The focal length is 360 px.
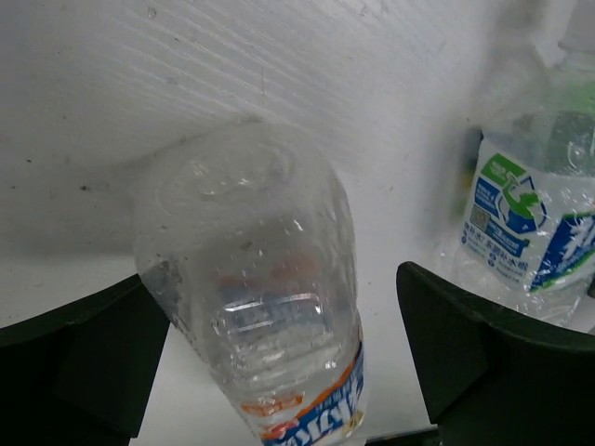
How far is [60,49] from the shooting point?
10.1cm

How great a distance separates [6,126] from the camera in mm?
107

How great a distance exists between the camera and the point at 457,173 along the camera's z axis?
0.654 feet

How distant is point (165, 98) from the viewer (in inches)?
4.69

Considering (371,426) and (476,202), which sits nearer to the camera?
(476,202)

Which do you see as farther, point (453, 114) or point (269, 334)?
point (453, 114)

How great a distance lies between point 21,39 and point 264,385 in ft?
0.41

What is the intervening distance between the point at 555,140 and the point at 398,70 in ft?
0.23

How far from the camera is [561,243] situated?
0.17m

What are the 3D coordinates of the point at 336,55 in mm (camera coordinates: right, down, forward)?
(13, -64, 134)

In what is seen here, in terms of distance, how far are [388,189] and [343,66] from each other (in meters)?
0.07

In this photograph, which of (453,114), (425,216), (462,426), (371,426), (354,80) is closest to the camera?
(462,426)

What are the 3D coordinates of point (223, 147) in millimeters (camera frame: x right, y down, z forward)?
(-28, -29, 132)

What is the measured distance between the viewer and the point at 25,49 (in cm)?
9.8

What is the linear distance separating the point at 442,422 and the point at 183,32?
13.9 cm

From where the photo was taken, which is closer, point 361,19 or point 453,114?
point 361,19

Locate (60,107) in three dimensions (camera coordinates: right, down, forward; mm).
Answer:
(-72, -37, 109)

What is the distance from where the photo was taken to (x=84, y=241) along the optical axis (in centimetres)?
13.6

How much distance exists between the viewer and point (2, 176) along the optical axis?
11.3 cm

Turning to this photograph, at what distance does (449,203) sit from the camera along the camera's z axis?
21.2 cm

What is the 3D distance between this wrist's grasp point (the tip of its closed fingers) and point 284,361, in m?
0.04

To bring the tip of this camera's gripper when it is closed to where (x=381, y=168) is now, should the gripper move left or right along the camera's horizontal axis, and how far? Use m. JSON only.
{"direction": "right", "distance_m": 0.045}

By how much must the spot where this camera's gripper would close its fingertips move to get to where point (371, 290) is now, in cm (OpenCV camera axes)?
(5.1, 2.3, 8.2)

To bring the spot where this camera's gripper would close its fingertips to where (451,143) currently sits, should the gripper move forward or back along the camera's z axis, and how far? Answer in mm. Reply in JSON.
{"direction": "forward", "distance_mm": 35}

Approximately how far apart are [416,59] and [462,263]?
137 millimetres

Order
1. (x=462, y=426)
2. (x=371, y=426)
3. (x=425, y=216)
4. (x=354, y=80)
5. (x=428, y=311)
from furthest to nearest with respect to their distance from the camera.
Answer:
(x=371, y=426) > (x=425, y=216) > (x=354, y=80) > (x=428, y=311) > (x=462, y=426)

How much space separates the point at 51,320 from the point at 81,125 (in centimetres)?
6.2
